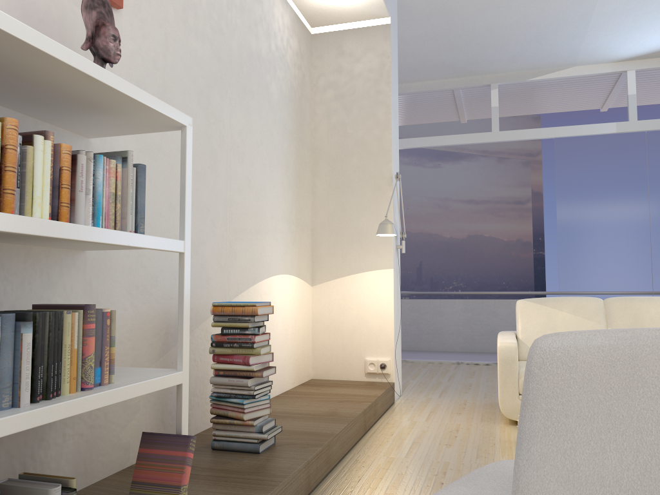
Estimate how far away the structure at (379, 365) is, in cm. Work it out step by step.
Edge pixels: (365, 366), (389, 366)
Physical size ≈ 20.1 cm
Size in the image = 389 − 365 = 24 px
Focal length ≈ 570 px
Depth = focal length × physical size ÷ size in the image = 570 × 20.1 ÷ 24 = 477.4 cm
